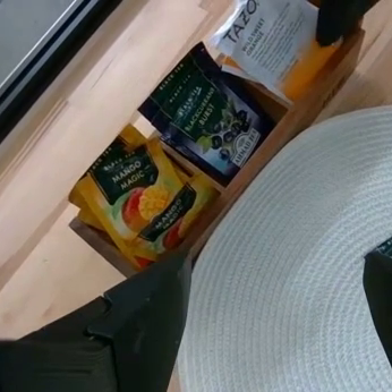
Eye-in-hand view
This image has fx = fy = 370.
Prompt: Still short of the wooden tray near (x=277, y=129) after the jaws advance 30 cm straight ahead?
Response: no

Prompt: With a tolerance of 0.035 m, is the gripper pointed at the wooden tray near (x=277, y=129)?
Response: yes

